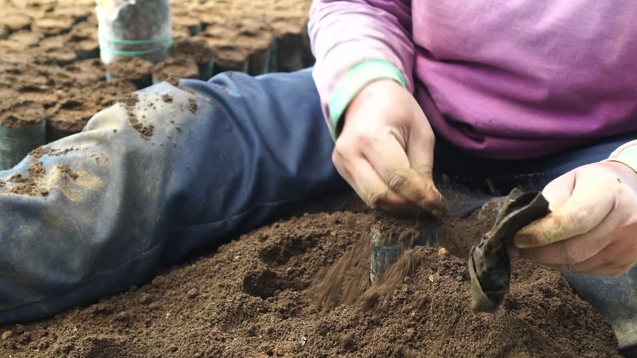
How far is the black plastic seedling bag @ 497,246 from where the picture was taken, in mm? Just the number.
936

